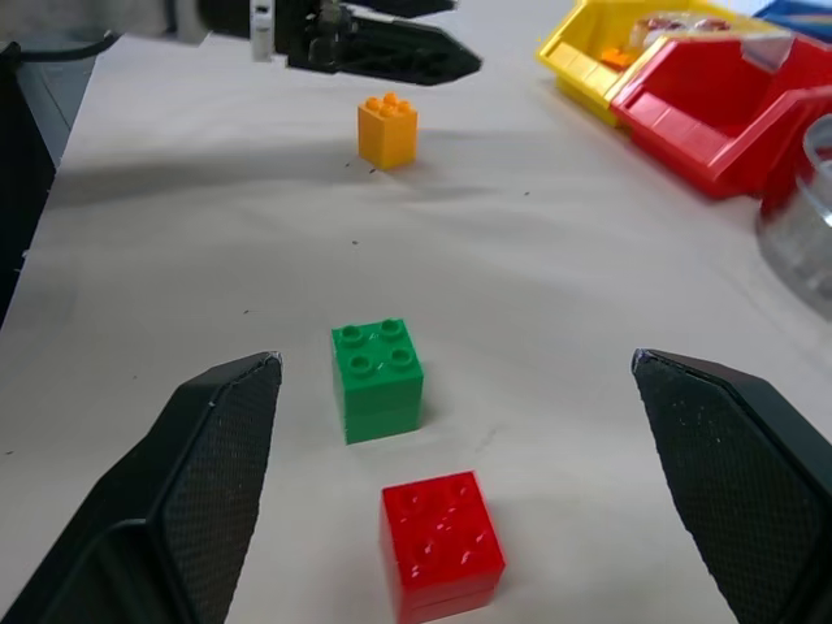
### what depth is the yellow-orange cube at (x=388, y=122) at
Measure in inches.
13.3 in.

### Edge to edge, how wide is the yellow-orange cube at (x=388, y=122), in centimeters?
4.0 cm.

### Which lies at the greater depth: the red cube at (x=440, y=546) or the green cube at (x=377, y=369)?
The green cube.

